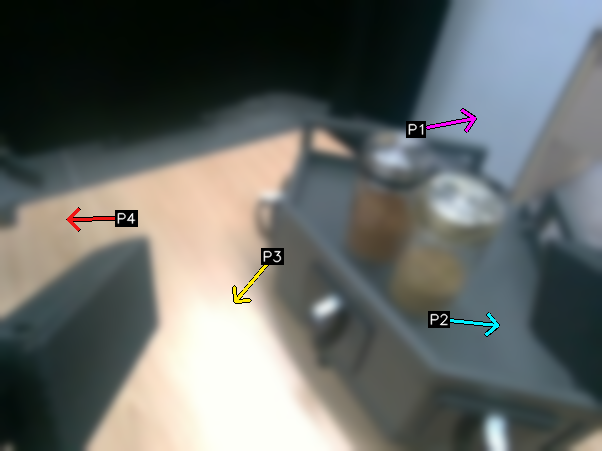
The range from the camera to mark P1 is 1898 mm.
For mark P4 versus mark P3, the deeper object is mark P4.
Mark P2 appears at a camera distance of 387 mm.
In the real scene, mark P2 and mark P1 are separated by 1740 mm, point to point.
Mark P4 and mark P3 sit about 313 mm from each other.
